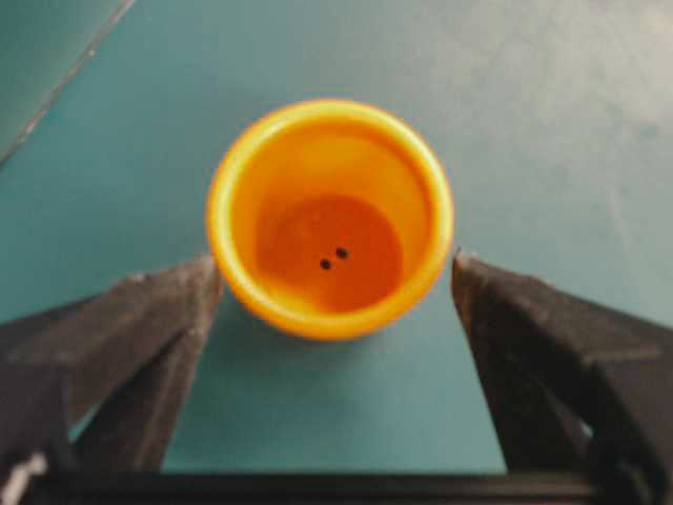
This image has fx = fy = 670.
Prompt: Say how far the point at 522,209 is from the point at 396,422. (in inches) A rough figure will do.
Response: approx. 3 in

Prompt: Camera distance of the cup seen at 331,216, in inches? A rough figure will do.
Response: approx. 7 in

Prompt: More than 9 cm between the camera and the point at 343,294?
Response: yes

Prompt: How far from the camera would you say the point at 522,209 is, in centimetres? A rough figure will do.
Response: approx. 21 cm

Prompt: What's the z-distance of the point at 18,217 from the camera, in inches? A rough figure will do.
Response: approx. 8 in

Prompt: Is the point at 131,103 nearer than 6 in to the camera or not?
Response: no

